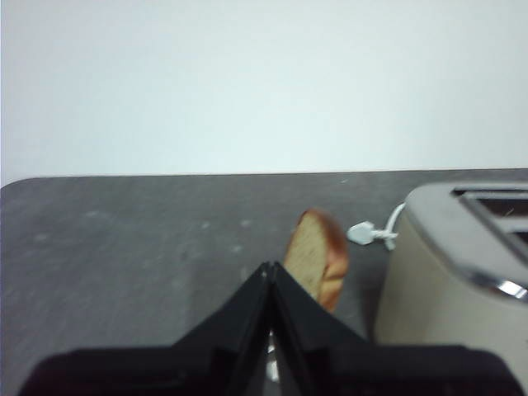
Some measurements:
Prompt: Which one's closer to the fingers, the toaster at (454, 264) or the bread at (318, 256)?
Response: toaster

